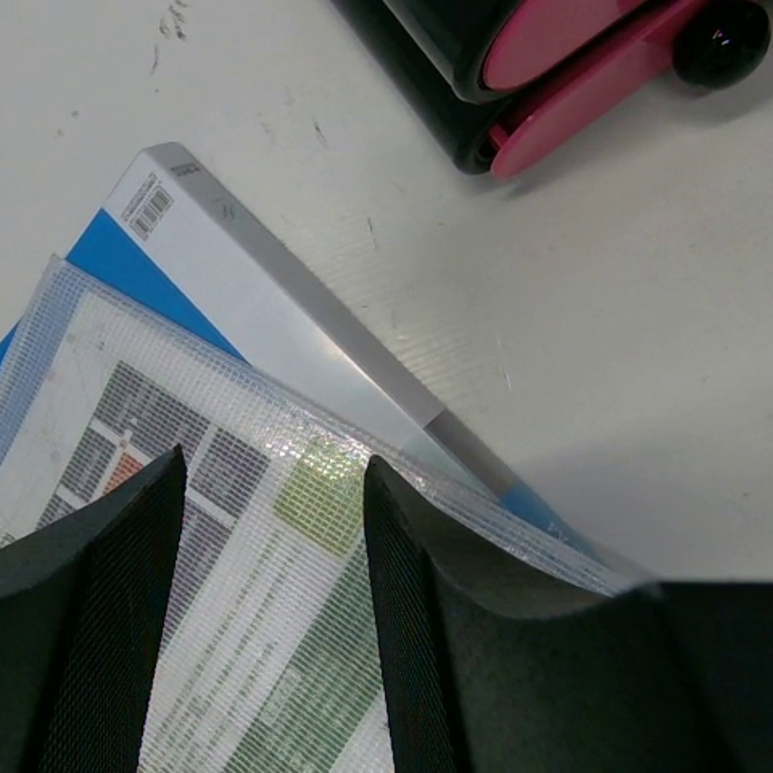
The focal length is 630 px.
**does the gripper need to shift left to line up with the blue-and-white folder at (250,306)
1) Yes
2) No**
1

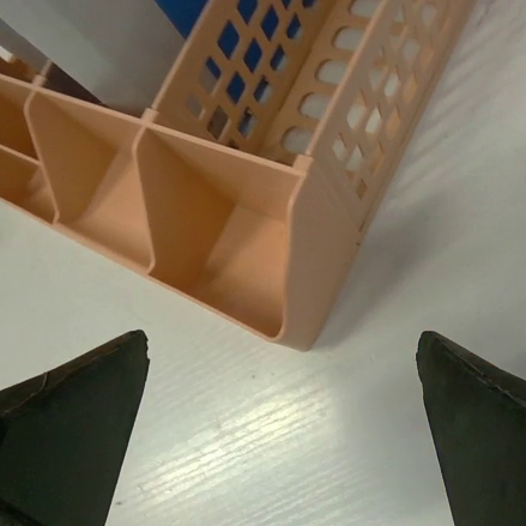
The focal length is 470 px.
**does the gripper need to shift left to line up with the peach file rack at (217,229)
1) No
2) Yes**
2

